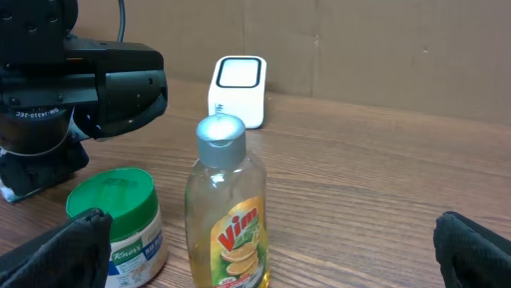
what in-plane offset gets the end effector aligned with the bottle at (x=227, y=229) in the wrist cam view left 3.7 centimetres, then down 9.5 centimetres
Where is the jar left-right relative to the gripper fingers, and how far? left 13.4 centimetres
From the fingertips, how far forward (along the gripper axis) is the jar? approximately 13.8 centimetres
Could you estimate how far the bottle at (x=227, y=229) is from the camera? approximately 21.9 centimetres
